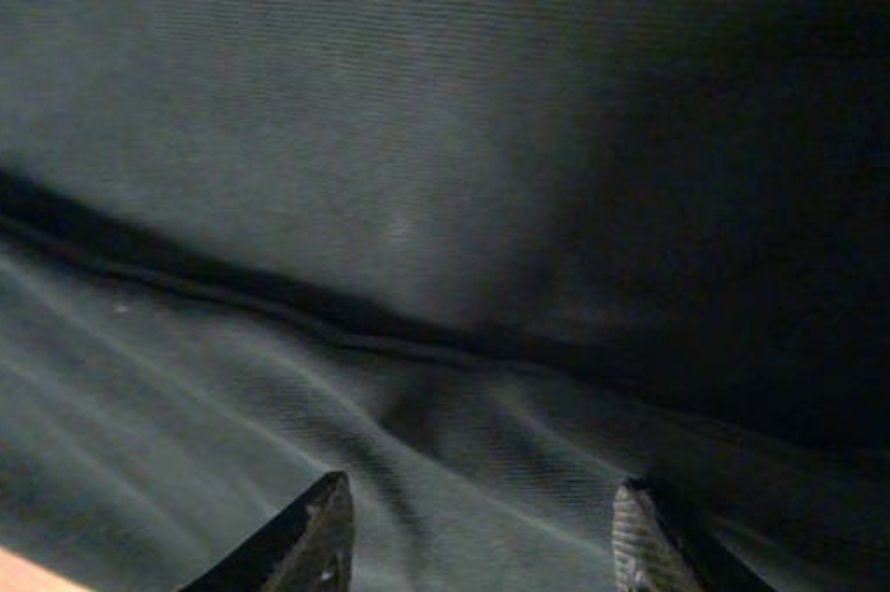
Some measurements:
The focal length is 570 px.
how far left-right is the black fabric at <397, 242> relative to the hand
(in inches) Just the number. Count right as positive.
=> -0.6
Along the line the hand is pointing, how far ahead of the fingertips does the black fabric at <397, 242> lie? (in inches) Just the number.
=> 1.1
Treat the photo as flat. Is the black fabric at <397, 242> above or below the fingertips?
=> above
